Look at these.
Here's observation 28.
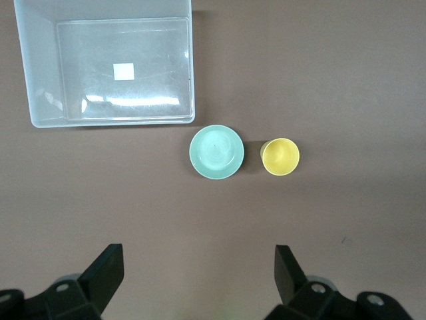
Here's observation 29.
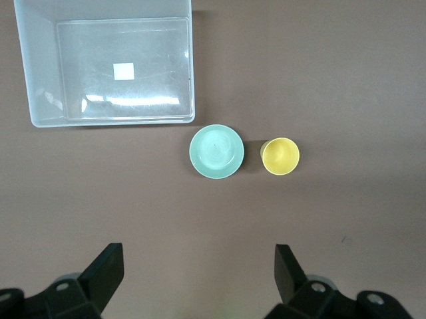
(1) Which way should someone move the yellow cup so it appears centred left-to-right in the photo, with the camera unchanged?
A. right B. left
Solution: B
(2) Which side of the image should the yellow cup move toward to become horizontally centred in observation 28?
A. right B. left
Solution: B
